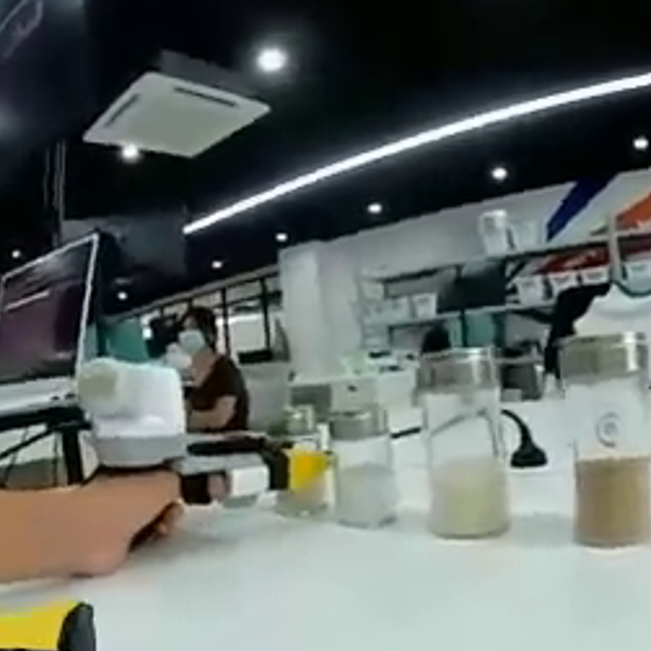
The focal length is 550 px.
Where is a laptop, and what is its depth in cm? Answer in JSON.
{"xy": [45, 302], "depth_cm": 75.8}
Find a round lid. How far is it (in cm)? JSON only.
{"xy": [592, 356], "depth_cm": 28.4}
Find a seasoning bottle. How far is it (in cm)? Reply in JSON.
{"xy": [460, 392], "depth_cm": 33.4}
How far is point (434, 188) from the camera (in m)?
5.562
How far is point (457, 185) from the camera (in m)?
5.463
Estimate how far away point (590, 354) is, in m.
0.286
